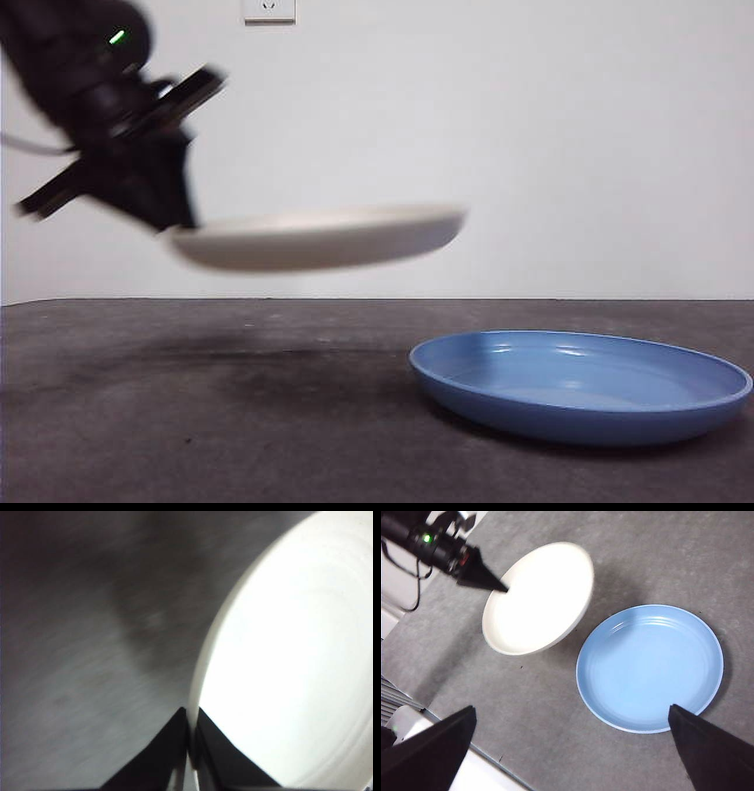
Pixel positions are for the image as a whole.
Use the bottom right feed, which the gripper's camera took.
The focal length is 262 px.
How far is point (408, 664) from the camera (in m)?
0.621
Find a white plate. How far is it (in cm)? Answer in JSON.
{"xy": [538, 598], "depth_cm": 40.8}
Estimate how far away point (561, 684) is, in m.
0.431
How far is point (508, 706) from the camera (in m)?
0.450
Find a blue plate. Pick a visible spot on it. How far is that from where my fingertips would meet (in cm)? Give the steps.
Where the fingertips would meet: at (573, 713), depth: about 12.3 cm
Blue plate: at (649, 666), depth: about 38.4 cm
Forward = object depth - fingertip depth = 38.4 - 12.3 = 26.1 cm
Right of the fingertips: about 11.2 cm
Down from the fingertips: about -0.6 cm
Straight-line distance = sqrt(forward^2 + right^2 + down^2) = sqrt(26.1^2 + 11.2^2 + (-0.6)^2) = 28.4 cm
